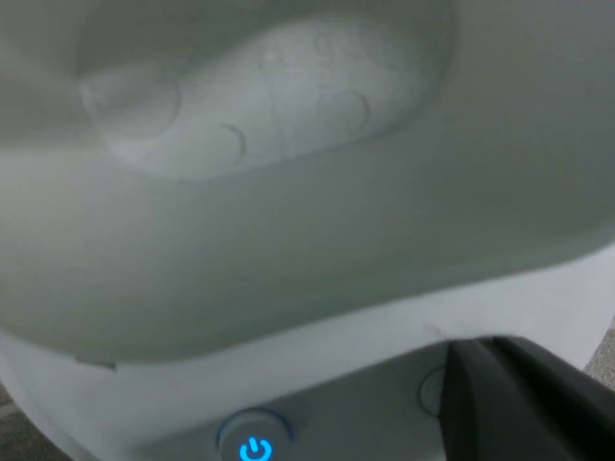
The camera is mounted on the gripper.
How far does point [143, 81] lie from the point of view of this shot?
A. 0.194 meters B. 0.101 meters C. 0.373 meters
B
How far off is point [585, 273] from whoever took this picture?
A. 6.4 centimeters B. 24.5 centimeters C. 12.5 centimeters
C
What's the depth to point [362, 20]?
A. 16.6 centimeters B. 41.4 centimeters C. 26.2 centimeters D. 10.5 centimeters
D
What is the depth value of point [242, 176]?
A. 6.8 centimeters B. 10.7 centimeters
B
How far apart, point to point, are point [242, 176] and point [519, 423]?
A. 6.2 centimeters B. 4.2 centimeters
A
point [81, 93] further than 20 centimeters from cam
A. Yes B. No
B
